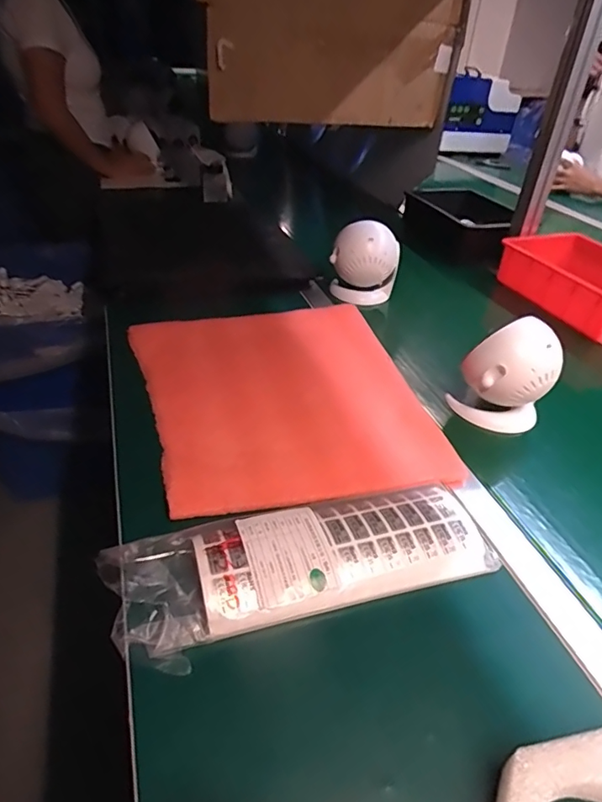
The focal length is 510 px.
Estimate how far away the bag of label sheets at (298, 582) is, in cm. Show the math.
Edge pixels: (112, 633), (486, 540)
Physical size ≈ 35.7 cm
Size in pixels = √((486 − 112)² + (633 − 540)²) = 385 px
Depth = focal length × physical size ÷ size in pixels = 510 × 35.7 ÷ 385 = 47.3 cm
